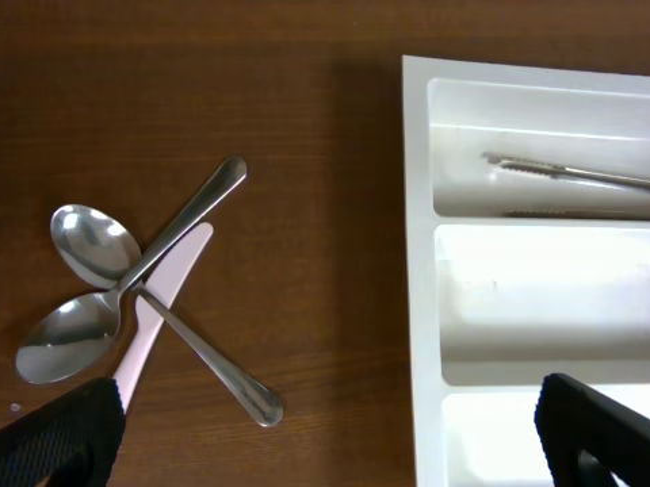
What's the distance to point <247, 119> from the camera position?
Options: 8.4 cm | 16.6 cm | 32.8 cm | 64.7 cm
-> 32.8 cm
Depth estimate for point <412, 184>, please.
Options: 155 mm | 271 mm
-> 271 mm
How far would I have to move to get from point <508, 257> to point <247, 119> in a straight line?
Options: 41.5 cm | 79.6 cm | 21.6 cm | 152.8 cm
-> 21.6 cm
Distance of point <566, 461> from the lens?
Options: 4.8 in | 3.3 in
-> 3.3 in
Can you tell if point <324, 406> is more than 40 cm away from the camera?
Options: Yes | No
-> No
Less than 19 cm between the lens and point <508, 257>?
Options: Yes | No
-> No
